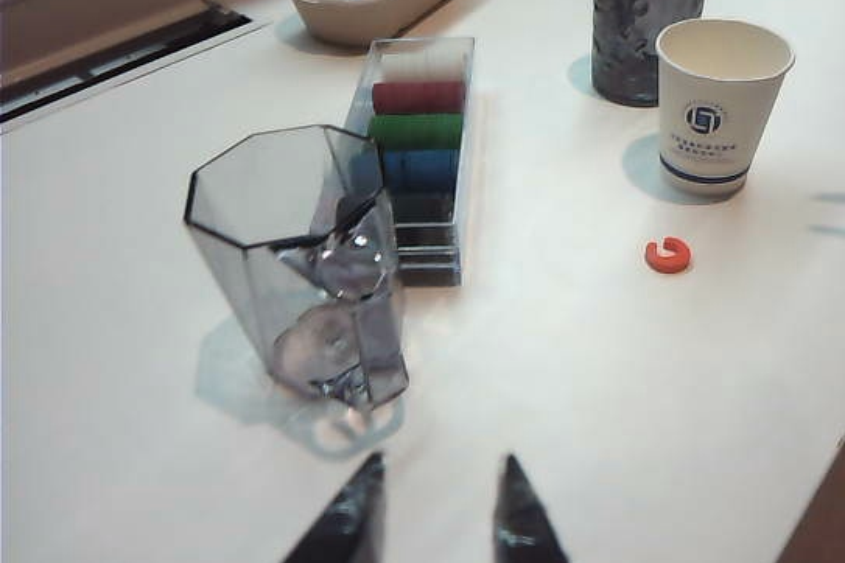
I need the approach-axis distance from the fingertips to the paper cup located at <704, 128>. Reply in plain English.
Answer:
0.297 m along the approach axis.
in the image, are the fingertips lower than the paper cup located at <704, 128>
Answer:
Yes.
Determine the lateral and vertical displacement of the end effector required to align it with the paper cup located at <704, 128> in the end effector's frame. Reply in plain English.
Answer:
The gripper should go 0.113 m right and 0.075 m down.
